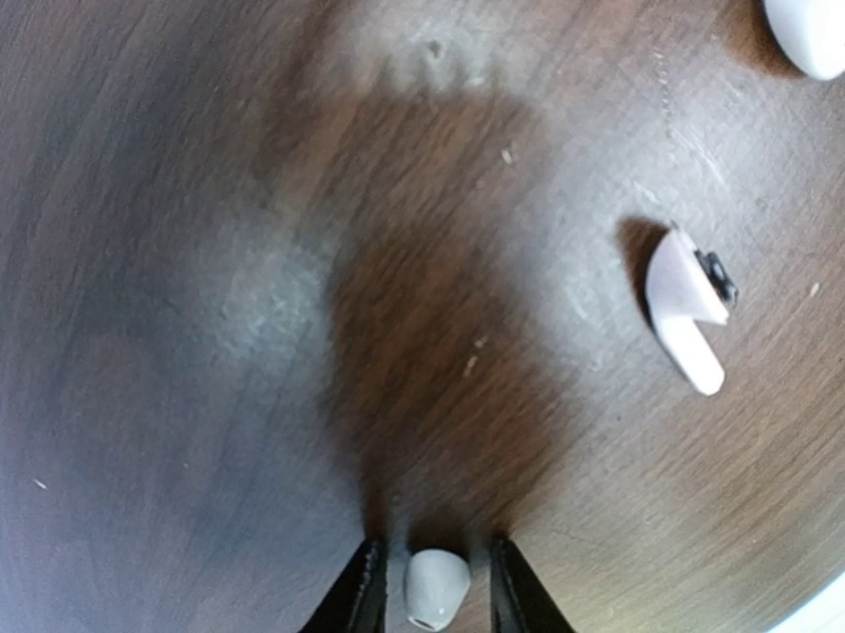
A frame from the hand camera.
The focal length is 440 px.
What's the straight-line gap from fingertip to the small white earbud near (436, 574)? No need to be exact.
6 mm
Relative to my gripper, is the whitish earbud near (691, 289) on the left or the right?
Right
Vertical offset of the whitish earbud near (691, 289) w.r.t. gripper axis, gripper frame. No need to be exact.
Up: 69 mm
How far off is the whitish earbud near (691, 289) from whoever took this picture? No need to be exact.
54 mm
